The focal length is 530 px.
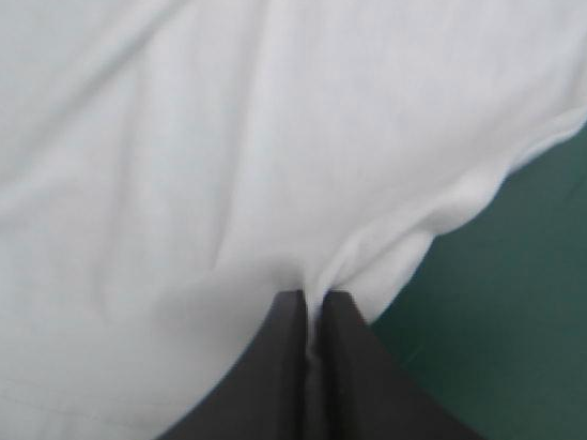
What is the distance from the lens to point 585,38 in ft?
0.667

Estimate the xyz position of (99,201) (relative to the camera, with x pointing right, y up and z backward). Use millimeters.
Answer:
(-82, 8, -228)

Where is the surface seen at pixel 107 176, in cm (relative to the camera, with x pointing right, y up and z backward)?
(-8.0, 1.9, -22.9)

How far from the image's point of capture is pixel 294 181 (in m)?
0.212

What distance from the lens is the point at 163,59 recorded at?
22.7cm

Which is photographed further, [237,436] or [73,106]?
[73,106]

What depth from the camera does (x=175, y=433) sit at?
70 millimetres

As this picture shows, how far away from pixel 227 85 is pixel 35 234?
104mm

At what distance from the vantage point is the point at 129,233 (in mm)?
222

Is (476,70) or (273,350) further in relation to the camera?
(476,70)

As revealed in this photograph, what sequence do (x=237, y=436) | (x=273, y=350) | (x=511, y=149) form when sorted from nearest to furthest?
(x=237, y=436), (x=273, y=350), (x=511, y=149)

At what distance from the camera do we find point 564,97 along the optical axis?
205 millimetres

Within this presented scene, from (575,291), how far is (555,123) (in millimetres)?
65

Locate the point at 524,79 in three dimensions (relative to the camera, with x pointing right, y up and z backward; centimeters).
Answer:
(9.1, 5.5, -20.5)

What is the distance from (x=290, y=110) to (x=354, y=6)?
0.050 m

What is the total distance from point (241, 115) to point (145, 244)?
2.61 inches

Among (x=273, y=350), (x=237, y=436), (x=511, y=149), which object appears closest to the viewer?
(x=237, y=436)

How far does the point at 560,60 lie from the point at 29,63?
228 millimetres

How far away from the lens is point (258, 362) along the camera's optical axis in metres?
0.089

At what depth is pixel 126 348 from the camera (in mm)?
218

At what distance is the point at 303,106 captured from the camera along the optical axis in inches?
8.43

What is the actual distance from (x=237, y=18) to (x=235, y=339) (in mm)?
134
